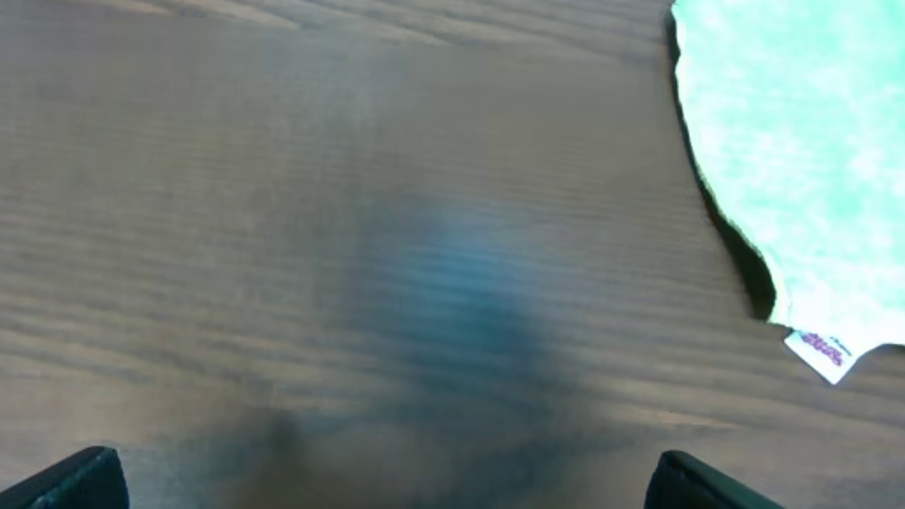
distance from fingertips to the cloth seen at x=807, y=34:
35.6 centimeters
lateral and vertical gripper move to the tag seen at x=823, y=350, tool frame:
right by 16.7 centimeters; down by 4.5 centimeters
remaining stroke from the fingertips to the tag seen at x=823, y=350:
10.8 centimeters
